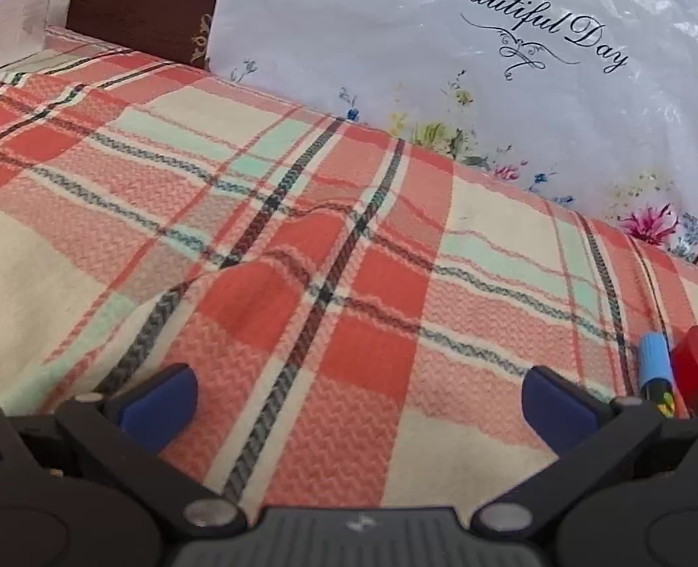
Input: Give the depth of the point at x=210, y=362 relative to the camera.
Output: 0.142 meters
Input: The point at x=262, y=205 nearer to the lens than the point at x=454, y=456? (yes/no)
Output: no
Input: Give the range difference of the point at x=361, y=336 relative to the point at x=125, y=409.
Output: 0.080 meters
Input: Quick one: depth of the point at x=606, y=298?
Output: 0.243 meters
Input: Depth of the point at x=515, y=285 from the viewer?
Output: 0.228 meters
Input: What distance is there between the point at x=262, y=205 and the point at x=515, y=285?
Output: 0.122 meters
